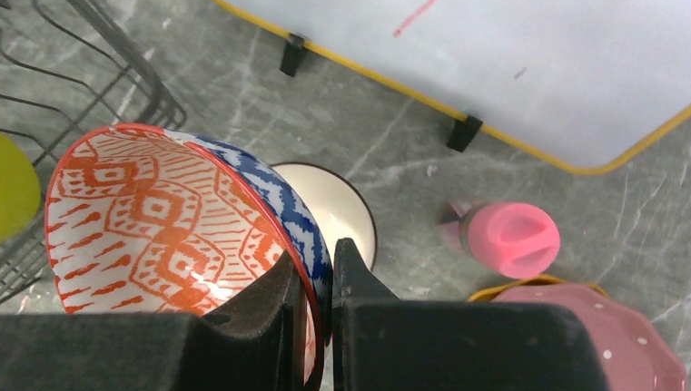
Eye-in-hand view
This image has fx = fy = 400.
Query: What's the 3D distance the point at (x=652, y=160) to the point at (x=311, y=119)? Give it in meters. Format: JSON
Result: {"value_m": 0.297}
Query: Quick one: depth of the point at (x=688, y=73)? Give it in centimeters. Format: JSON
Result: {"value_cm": 23.3}
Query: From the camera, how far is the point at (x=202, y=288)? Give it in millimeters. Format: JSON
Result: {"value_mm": 179}
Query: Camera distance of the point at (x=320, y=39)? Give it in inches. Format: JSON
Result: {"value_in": 11.9}
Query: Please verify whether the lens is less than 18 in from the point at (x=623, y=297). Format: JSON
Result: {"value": true}
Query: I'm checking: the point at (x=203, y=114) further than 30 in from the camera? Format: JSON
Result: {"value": false}
